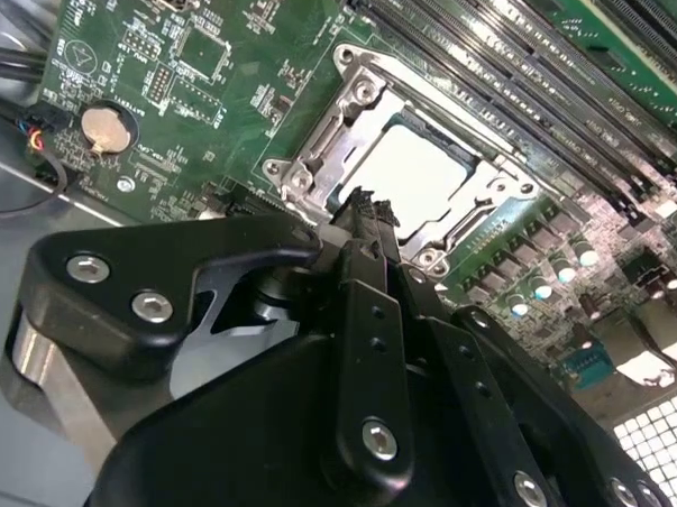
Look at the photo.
**Question:** Give a pixel on the cpu, and its distance along the optical axis in cm. Not visible? Then just say n/a.
**Answer:** <409, 178>, 18.3 centimeters

